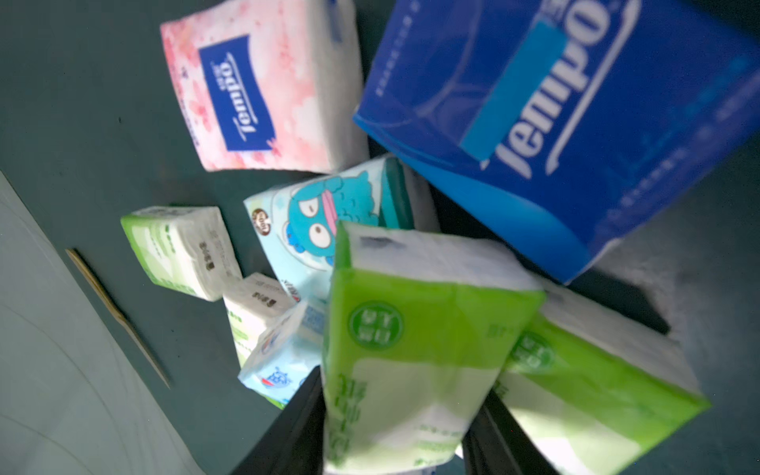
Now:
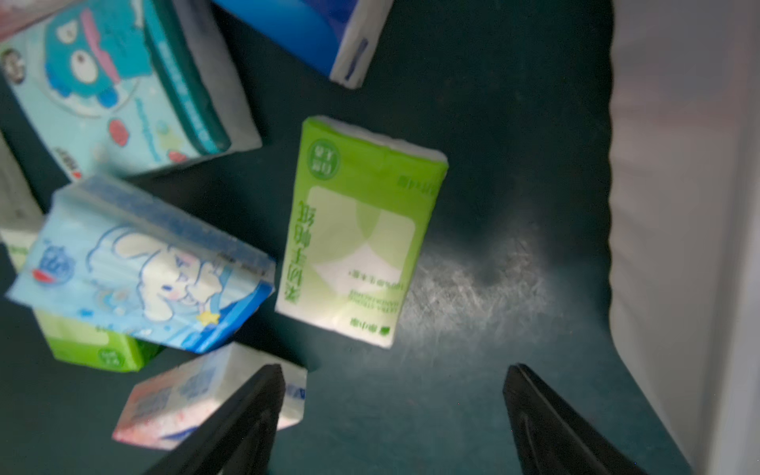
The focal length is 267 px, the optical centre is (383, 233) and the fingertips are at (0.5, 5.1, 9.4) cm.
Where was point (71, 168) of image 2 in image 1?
[292, 293]
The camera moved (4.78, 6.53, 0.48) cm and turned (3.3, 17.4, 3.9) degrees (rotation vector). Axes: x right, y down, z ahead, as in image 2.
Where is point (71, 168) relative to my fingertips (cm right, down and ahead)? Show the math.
Same point in image 1: (292, 293)
Lens distortion: small
Without the rotation = (292, 293) rotated by (-3.3, -17.4, -3.9) degrees = (191, 332)
Parallax in y = 332 - 168 = 164 px
Pixels from centre = 332 - 233 = 99 px
Depth = (focal length * move down - pixels from centre * move ahead) / parallax = (267 * 6.53 - 99 * 0.48) / 164 = (1743.51 - 47.52) / 164 = 1695.99 / 164 = 10.3 cm
Right of the camera ~ -12.1 cm
Down from the camera ~ -2.3 cm
Offset = (right, down, depth) - fingertips = (-12.1, -2.3, 10.3) - (0.5, 5.1, 9.4) = (-12.6, -7.4, 0.9) cm
Between the fingers? no
